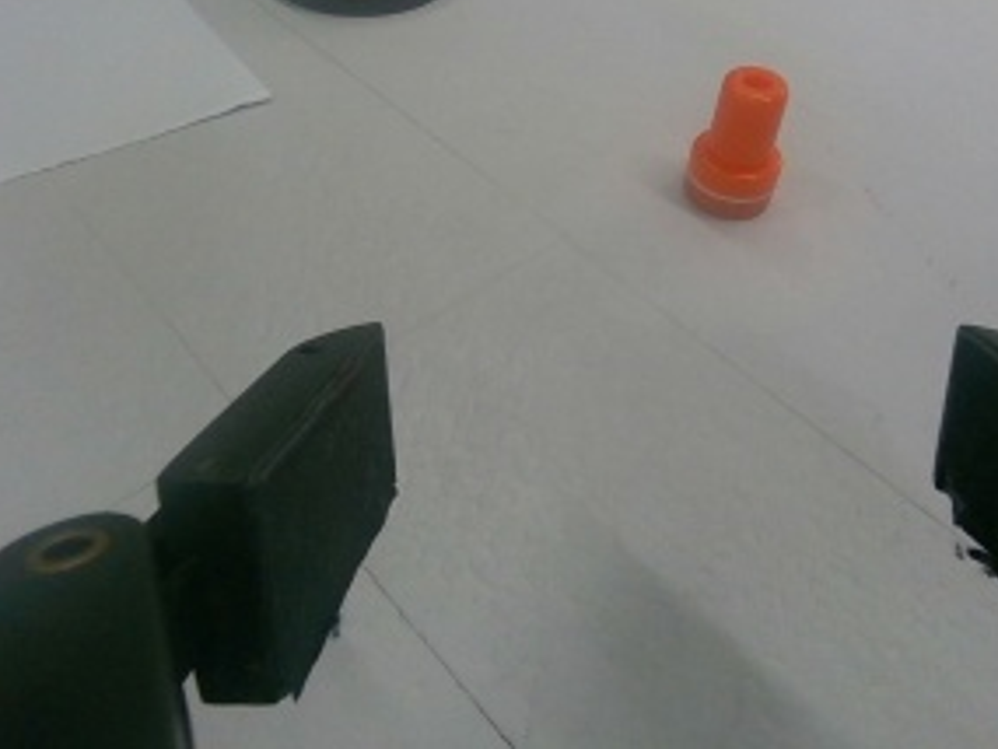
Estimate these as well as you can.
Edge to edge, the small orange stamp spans 2.3 centimetres.
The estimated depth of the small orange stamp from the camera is 20.5 centimetres.
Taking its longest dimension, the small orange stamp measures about 4.0 centimetres.
